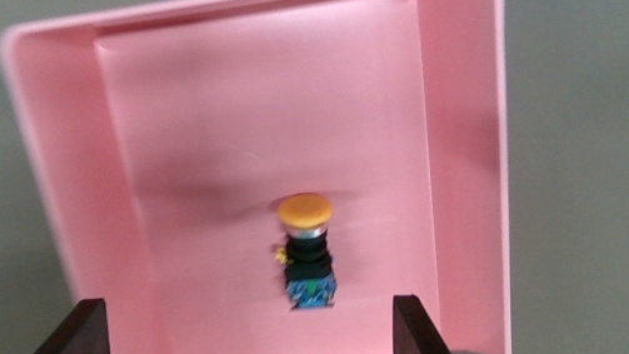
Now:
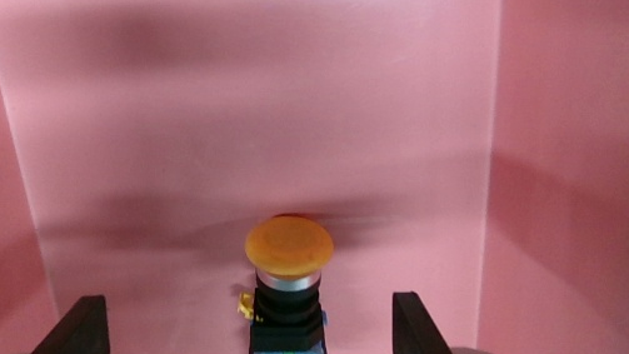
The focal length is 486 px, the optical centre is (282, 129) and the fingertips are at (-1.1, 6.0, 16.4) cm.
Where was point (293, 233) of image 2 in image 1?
[307, 202]
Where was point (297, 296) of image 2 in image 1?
[314, 241]
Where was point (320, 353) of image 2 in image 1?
[332, 279]
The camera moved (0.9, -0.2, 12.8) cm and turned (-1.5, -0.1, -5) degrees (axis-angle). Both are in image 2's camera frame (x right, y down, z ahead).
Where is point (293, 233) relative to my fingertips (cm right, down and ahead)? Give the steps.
Same point in image 1: (307, 202)
Lens distortion: small
With the camera's turn undone = (307, 202) rotated by (1.5, 0.1, 5) degrees = (302, 191)
Shift in y = 191 − 233 = -42 px
Pixels from centre = 191 − 129 = 62 px
Depth = (focal length × move down − pixels from centre × move ahead) ÷ shift = (486 × (-0.2) − 62 × 12.8) ÷ (-42) = (-97.2 − 793.6) ÷ (-42) = -890.8 ÷ (-42) = 21.2 cm
Right of the camera = (x − centre x) × depth ÷ focal length = (293 − 282) × 21.2 ÷ 486 = 0.5 cm
Down from the camera = (y − centre y) × depth ÷ focal length = (233 − 129) × 21.2 ÷ 486 = 4.5 cm
From the fingertips = (right, down, depth) − fingertips = (0.5, 4.5, 21.2) − (-1.1, 6.0, 16.4) = (1.6, -1.5, 4.8) cm
Is that point where the fingertips would close? no
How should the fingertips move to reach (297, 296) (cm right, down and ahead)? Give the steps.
Same point in image 1: (314, 241)
Lens distortion: small
With the camera's turn undone = (314, 241) rotated by (1.5, 0.1, 5) degrees = (305, 230)
Shift in y = 230 − 296 = -66 px
Pixels from centre = 230 − 129 = 101 px
Depth = (focal length × move down − pixels from centre × move ahead) ÷ shift = (486 × (-0.2) − 101 × 12.8) ÷ (-66) = (-97.2 − 1292.8) ÷ (-66) = -1390 ÷ (-66) = 21.1 cm
Right of the camera = (x − centre x) × depth ÷ focal length = (297 − 282) × 21.1 ÷ 486 = 0.7 cm
Down from the camera = (y − centre y) × depth ÷ focal length = (296 − 129) × 21.1 ÷ 486 = 7.3 cm
From the fingertips = (right, down, depth) − fingertips = (0.7, 7.3, 21.1) − (-1.1, 6.0, 16.4) = (1.8, 1.3, 4.7) cm
Is that point where the fingertips would close? no
